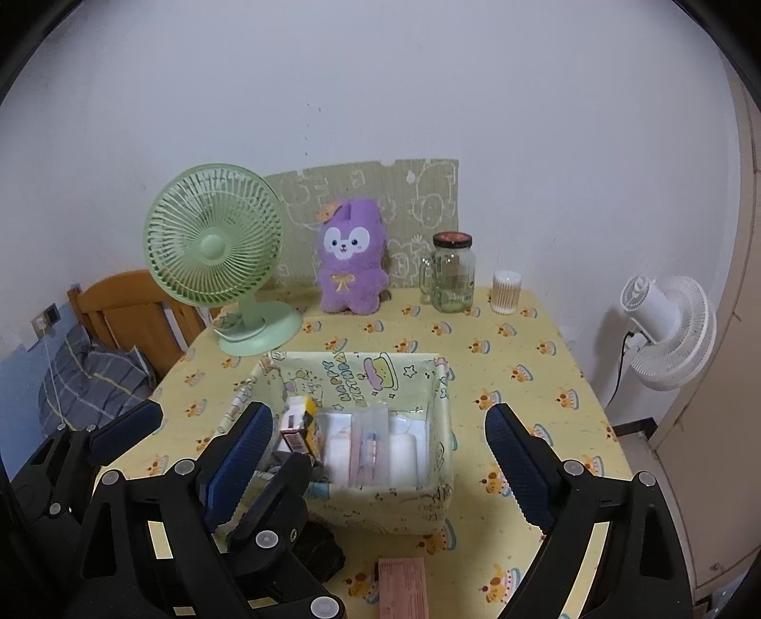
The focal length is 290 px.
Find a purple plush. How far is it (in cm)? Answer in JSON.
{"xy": [352, 278], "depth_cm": 53.5}
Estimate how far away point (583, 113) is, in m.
0.39
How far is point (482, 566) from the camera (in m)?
0.18
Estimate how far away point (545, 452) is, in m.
0.08
